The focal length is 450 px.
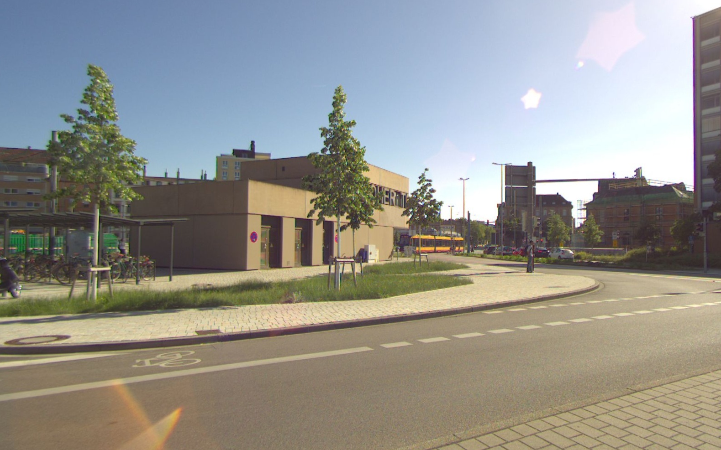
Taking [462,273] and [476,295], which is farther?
[462,273]

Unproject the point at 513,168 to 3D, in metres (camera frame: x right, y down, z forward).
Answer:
(9.07, -3.21, 26.14)

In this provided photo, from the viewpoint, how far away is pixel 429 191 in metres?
26.9

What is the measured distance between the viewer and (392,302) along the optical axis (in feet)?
34.0

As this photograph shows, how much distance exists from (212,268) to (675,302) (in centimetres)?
1974

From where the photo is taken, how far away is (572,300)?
1079 cm

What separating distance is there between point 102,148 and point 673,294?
1562 cm

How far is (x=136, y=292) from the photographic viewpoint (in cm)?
1190

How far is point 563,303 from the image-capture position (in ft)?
33.7

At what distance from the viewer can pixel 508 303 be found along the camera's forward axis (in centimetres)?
1047

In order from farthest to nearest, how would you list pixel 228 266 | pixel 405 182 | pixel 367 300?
1. pixel 405 182
2. pixel 228 266
3. pixel 367 300

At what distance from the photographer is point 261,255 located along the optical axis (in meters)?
25.0

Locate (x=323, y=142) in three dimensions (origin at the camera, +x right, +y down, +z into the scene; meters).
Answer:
(-1.12, -2.41, 13.83)

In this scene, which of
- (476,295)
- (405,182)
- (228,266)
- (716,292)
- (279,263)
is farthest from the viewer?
(405,182)

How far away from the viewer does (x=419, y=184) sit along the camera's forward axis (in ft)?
87.6

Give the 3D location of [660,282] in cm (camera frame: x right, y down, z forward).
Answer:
(1104, 204, 1589)

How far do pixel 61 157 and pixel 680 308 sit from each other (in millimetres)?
14070

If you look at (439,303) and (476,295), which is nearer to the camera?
(439,303)

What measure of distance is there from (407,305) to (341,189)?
5178mm

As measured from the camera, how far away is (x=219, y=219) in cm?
2446

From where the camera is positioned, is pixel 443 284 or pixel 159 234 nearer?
pixel 443 284

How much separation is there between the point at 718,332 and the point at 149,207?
27135mm

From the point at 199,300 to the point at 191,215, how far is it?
1531 centimetres
